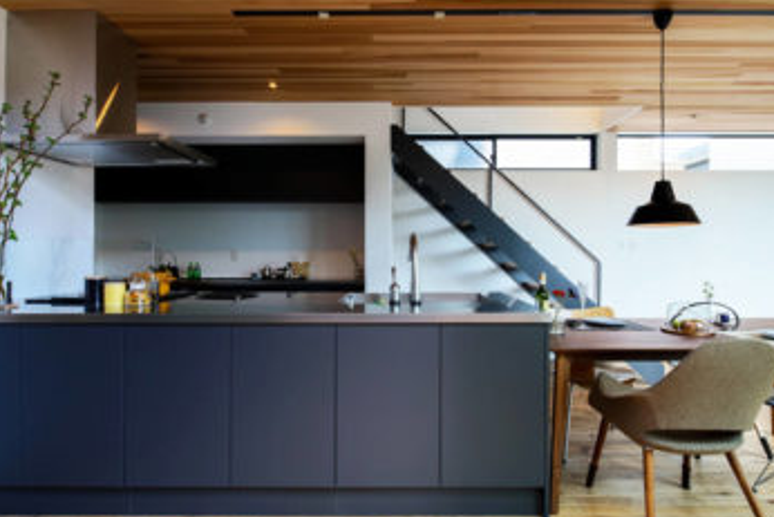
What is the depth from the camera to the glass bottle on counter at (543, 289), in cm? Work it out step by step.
Opposite edges: (542, 271), (542, 311)
Actual span across the view ~ 21.1 cm
Span in the image = 311 - 271 = 40 px
Focal length ~ 540 px
Depth = focal length * actual span / span in the image = 540 * 21.1 / 40 = 284.9 cm
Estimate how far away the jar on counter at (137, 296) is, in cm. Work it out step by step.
Opposite edges: (138, 273), (138, 313)
Actual span across the view ~ 19.7 cm
Span in the image = 313 - 273 = 40 px
Depth = focal length * actual span / span in the image = 540 * 19.7 / 40 = 265.9 cm
